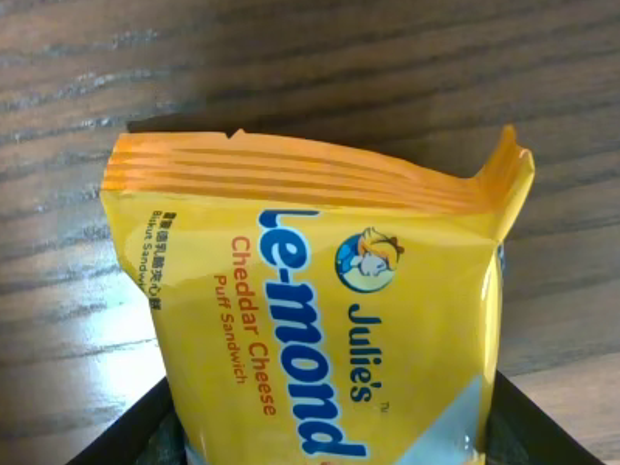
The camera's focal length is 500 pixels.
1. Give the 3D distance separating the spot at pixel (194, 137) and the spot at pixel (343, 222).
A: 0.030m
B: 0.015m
A
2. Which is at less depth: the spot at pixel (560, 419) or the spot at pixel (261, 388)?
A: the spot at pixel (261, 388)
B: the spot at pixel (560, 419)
A
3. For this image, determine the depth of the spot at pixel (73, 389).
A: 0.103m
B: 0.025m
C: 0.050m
A
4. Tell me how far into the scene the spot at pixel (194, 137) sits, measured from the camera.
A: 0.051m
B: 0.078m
B
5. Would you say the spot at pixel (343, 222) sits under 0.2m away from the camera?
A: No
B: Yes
B
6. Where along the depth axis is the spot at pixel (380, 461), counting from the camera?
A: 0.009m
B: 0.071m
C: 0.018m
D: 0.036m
B
